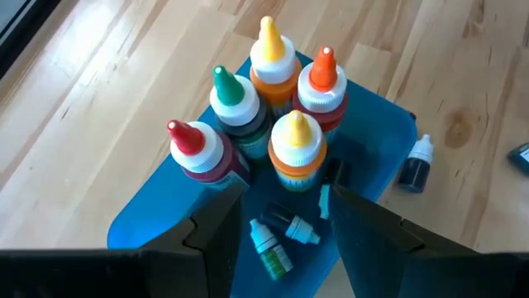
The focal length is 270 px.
the way the white cap seen at (421, 152) has to move sideways to be horizontally centred in the shot: left.
Answer: to be horizontally centred in the photo, the dark food coloring bottle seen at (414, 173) moves left.
